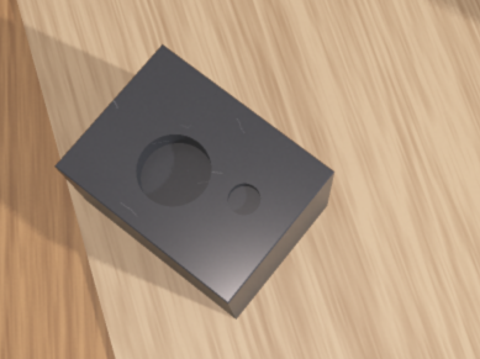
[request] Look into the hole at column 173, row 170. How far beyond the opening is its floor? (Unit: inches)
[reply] 0.4 inches
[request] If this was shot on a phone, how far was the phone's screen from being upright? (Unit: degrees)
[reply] 72 degrees
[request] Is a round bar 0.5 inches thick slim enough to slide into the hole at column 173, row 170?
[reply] Yes
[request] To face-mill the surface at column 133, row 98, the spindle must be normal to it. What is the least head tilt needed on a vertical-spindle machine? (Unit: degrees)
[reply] 0 degrees
